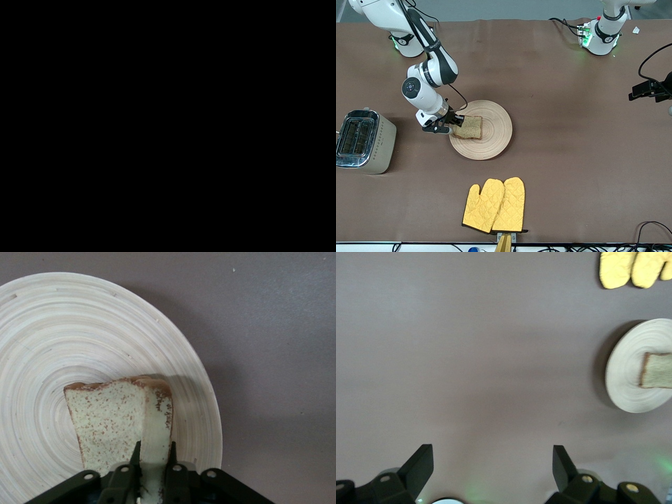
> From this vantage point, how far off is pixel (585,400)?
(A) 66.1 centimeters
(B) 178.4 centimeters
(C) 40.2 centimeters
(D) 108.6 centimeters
A
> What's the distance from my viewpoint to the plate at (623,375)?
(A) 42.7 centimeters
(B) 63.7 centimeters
B
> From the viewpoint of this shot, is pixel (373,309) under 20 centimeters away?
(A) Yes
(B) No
B
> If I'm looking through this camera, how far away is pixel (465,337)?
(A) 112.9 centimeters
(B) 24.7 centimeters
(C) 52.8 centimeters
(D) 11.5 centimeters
C
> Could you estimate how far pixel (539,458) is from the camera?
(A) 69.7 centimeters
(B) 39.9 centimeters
A
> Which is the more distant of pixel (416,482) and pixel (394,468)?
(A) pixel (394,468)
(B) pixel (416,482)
A
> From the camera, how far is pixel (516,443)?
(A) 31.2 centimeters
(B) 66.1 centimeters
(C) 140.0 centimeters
B
